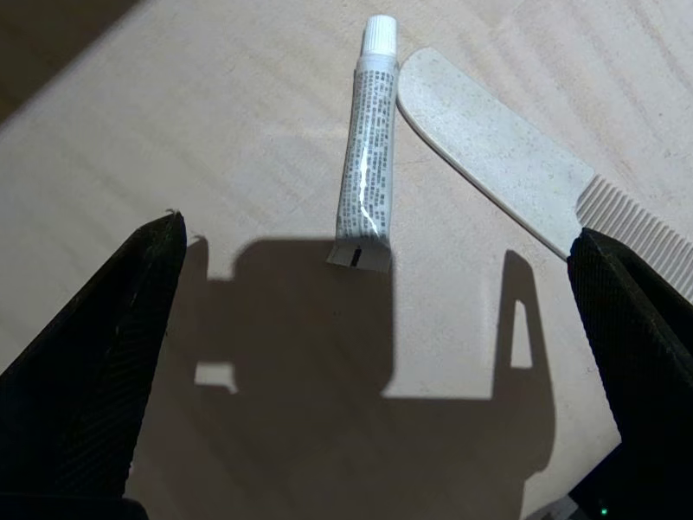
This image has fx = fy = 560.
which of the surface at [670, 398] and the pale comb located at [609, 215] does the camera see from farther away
The pale comb located at [609, 215].
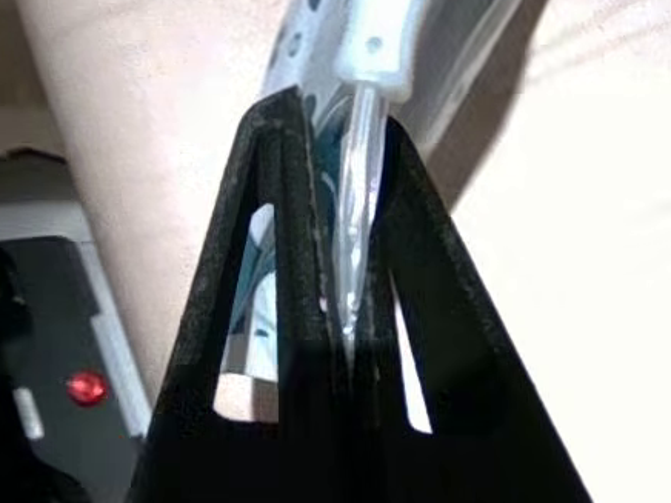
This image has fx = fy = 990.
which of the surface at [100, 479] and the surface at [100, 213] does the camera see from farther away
The surface at [100, 479].
